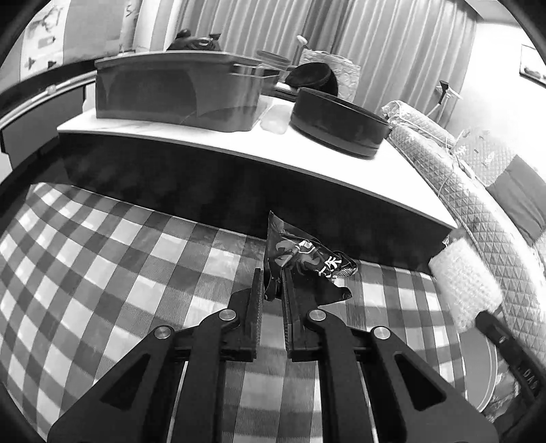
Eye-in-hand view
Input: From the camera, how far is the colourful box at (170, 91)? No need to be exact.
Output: approx. 170mm
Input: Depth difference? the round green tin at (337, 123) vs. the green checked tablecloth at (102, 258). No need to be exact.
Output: approx. 59mm
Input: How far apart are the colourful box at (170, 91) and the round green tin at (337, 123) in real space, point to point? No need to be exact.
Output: approx. 194mm
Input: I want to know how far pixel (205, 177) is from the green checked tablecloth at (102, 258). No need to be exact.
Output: approx. 144mm
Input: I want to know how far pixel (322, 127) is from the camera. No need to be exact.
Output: approx. 234mm
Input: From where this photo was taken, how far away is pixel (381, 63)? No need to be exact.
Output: approx. 1319mm
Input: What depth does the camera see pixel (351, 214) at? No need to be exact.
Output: approx. 208mm
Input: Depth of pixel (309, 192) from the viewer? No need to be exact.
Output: approx. 196mm
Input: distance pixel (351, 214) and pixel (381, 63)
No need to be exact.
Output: approx. 2038mm
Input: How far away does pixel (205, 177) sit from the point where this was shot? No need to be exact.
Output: approx. 196mm
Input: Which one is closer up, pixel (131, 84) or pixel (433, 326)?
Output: pixel (131, 84)
